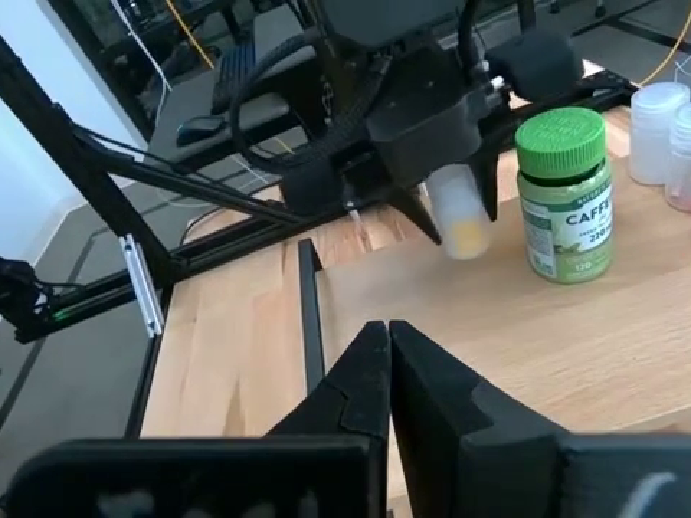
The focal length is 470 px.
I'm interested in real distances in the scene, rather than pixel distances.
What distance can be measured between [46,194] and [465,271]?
11.416 feet

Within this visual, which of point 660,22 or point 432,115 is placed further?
point 660,22

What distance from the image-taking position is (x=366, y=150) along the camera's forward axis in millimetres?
276

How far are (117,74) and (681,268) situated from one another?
3581 millimetres

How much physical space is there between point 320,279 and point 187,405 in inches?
10.36

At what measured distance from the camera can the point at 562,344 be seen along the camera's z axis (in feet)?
0.841

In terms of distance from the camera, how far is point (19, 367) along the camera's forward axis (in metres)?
2.246

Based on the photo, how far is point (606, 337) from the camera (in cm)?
25.0

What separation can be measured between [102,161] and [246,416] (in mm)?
380

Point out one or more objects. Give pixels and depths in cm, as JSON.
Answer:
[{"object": "green-capped bottle", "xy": [566, 194], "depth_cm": 24.3}]

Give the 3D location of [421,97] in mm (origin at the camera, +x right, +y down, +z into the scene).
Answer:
(39, -84, 241)

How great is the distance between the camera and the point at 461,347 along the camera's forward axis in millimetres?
279

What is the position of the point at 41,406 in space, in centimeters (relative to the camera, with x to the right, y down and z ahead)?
(-129.3, 62.7, 197.2)

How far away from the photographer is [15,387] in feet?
7.002

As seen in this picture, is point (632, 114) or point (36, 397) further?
point (36, 397)

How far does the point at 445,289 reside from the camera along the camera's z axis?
0.318 metres

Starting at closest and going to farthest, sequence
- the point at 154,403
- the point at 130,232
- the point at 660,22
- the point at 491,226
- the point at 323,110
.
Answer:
the point at 491,226
the point at 154,403
the point at 130,232
the point at 323,110
the point at 660,22

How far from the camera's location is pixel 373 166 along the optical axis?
0.898 feet
